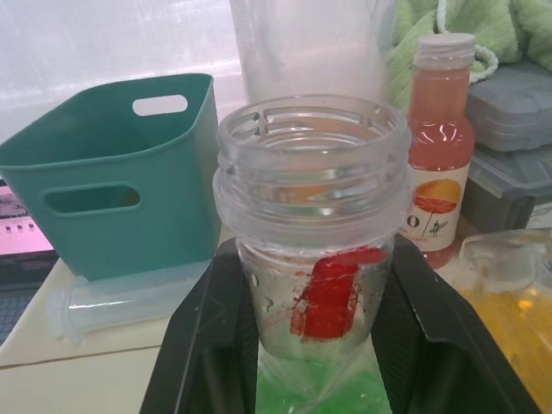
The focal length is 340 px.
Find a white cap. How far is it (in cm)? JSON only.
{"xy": [451, 51], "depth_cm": 23.4}
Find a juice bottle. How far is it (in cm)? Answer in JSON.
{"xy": [442, 150], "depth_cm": 26.1}
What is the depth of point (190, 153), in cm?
28.0
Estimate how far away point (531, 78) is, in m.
0.30
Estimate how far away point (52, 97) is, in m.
0.65
